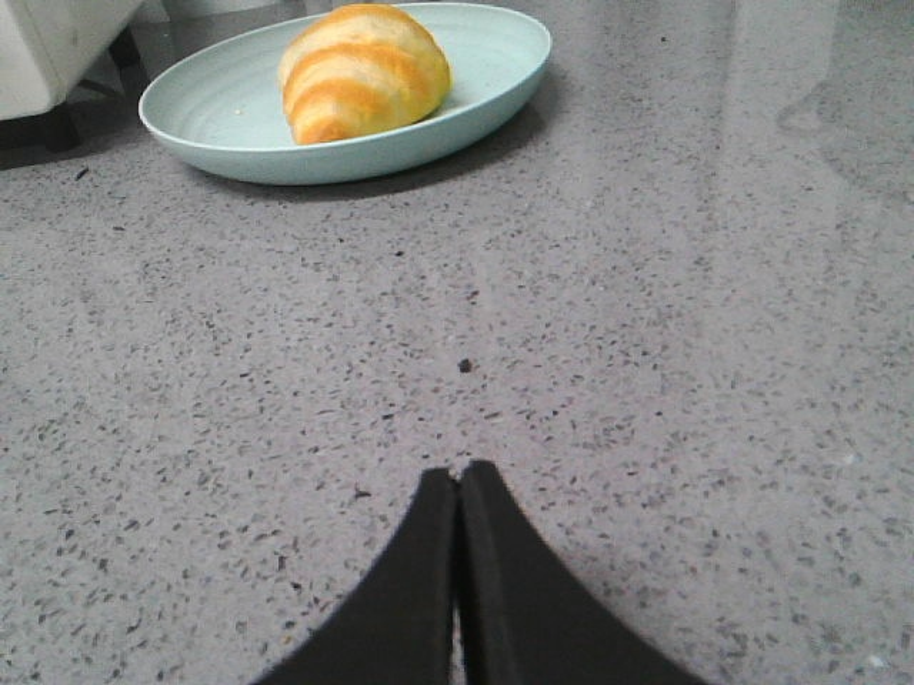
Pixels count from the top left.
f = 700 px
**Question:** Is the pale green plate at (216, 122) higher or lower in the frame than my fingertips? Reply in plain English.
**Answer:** The pale green plate at (216, 122) is higher in the frame.

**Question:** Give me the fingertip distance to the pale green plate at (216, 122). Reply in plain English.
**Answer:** About 12.6 in straight-line.

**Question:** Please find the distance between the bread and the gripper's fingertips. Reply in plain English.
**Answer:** My estimate: 9.8 in.

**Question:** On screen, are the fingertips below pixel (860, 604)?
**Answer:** No.

